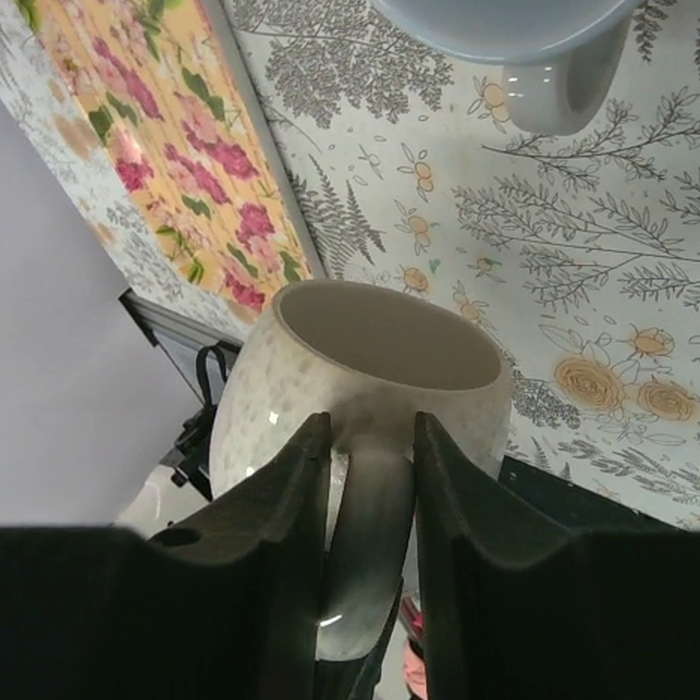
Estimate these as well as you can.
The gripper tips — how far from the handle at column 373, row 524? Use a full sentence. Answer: Right now, the handle at column 373, row 524 is 4 centimeters from the gripper tips.
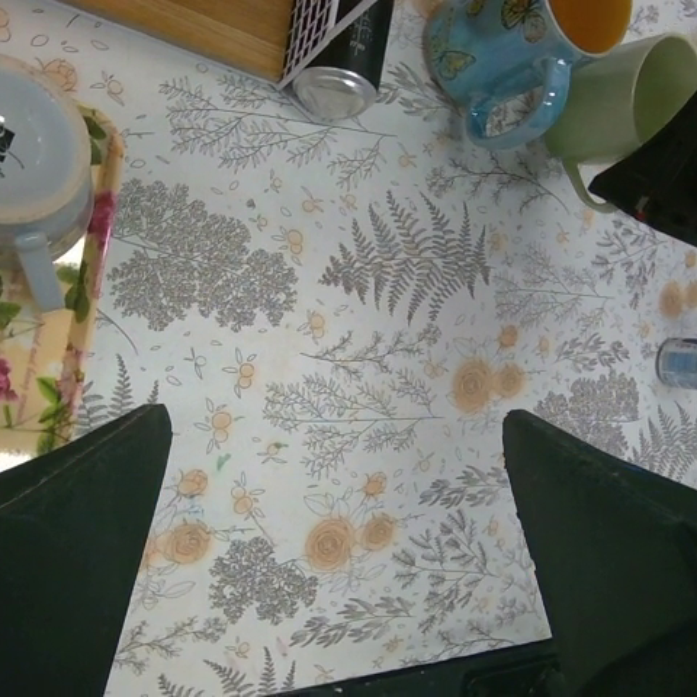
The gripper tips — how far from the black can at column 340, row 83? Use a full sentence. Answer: Right now, the black can at column 340, row 83 is 27 centimeters from the gripper tips.
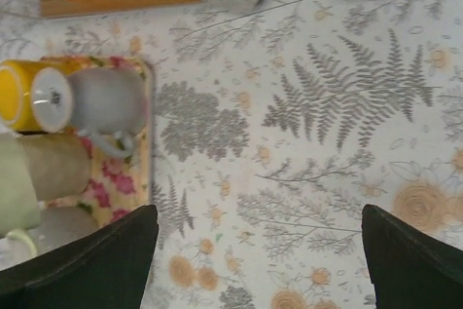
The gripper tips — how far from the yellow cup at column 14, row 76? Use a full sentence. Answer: Right now, the yellow cup at column 14, row 76 is 41 centimeters from the gripper tips.
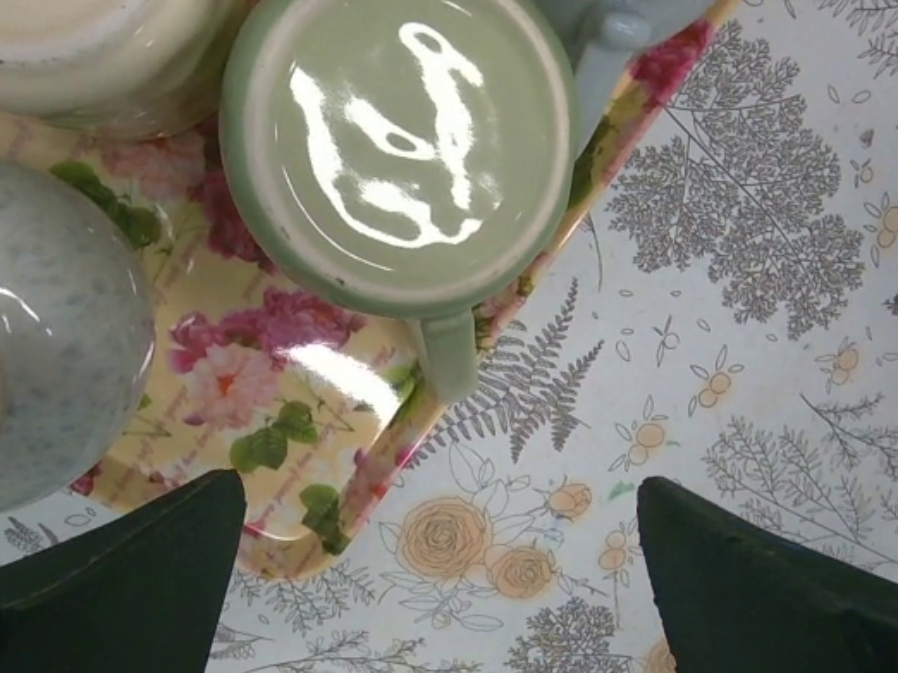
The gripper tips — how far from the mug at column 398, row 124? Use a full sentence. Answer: Right now, the mug at column 398, row 124 is 8 centimeters from the gripper tips.
